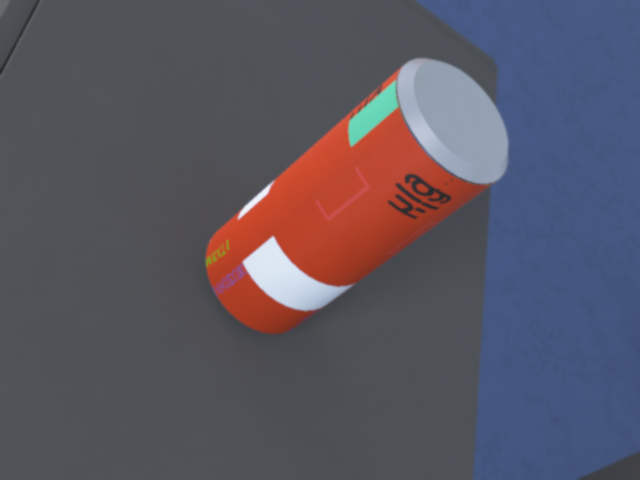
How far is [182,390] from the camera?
0.434m

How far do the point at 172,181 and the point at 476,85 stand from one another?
0.475 feet

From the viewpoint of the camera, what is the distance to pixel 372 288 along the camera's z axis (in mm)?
532

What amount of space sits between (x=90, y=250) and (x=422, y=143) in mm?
143

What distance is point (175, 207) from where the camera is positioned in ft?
1.571

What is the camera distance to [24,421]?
1.267ft

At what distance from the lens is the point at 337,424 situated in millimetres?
475

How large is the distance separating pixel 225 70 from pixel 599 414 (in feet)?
9.184

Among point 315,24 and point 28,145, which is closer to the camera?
point 28,145

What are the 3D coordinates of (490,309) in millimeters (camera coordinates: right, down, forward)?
(469, 191, 3080)

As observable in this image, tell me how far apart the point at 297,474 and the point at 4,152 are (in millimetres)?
172

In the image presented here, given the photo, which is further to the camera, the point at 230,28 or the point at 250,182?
the point at 230,28

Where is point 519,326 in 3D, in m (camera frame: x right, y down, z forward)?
(0.557, 0.242, 3.124)

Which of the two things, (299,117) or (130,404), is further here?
(299,117)

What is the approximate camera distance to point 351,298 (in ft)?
1.703

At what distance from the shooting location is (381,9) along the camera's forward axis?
2.157 feet

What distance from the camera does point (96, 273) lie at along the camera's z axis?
43.6 cm
